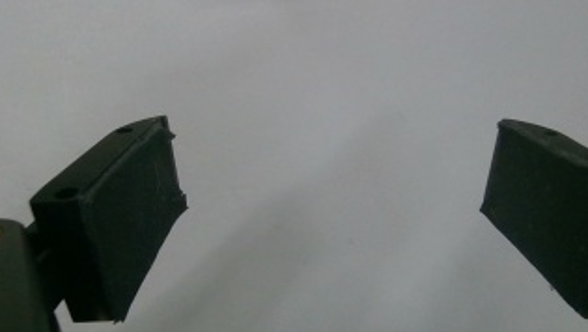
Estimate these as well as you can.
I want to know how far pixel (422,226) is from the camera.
15.0 centimetres or so.

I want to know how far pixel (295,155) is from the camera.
15.8 centimetres or so.

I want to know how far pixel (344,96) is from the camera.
17.1 centimetres or so.

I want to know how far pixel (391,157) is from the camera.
16.1 centimetres or so.

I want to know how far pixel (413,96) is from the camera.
17.4 centimetres or so.

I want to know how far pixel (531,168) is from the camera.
8.6 centimetres or so.

